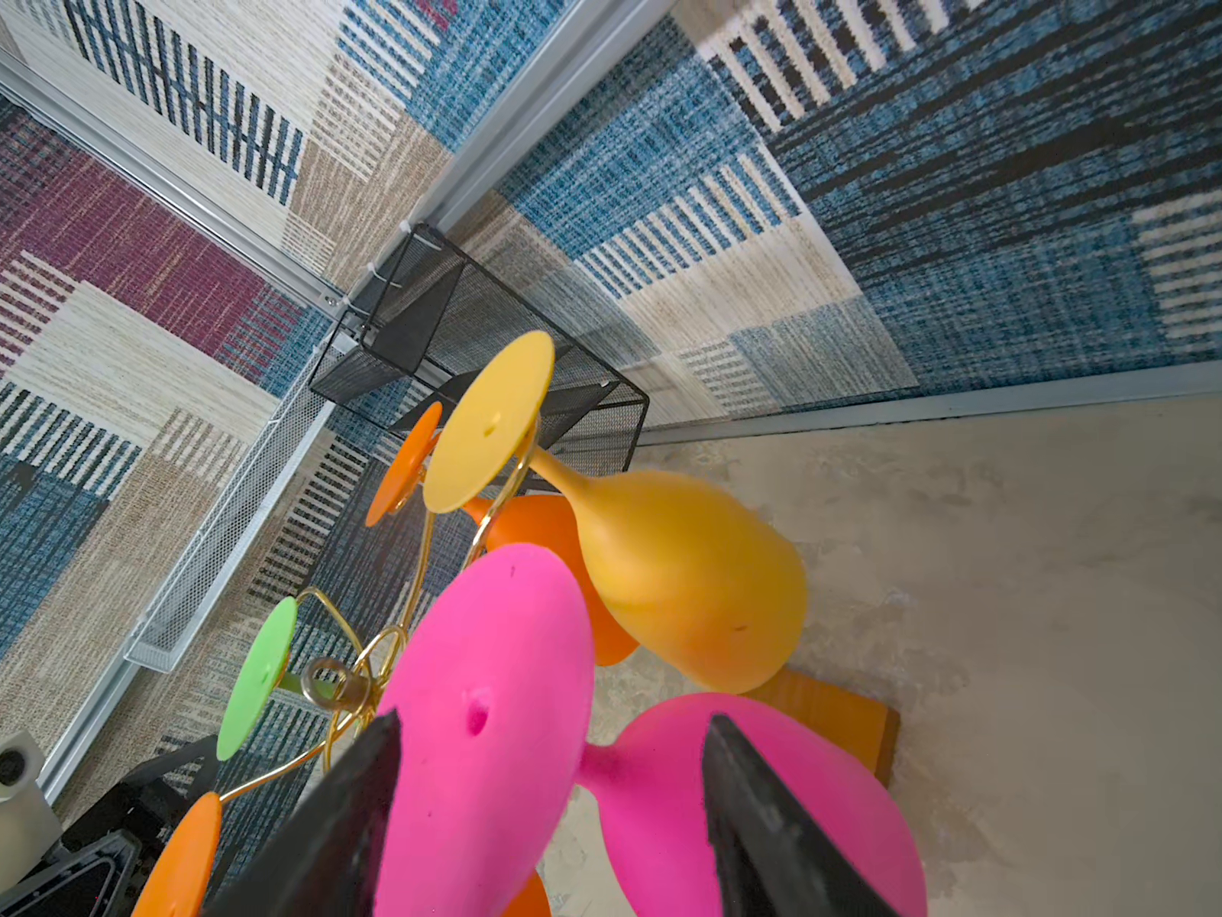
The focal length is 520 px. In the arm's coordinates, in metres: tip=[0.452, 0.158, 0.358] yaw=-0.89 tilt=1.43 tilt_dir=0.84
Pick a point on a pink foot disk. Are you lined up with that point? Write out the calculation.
Pink foot disk: pixel (493, 633)
Spot straight below the gripper: (570, 758)
Offset right in the image: about -0.017 m
Offset up in the image: about 0.031 m
Image right, in the arm's axes = (cos(yaw), sin(yaw)) = (cos(-0.89), sin(-0.89)) = (0.629, -0.777)
Image up, in the arm's axes = (-sin(yaw), cos(yaw)) = (0.777, 0.629)
Move = offset right * image right + offset up * image up = -0.017 * (0.629, -0.777) + 0.031 * (0.777, 0.629) = (0.013, 0.033) m
Target = tip + move = (0.452, 0.158) + (0.013, 0.033) = (0.465, 0.191) m
Distance to move = sqrt(0.013^2 + 0.033^2) = 0.035 m
Lined up (within 0.02 m)? 0.035 >= 0.02, so no
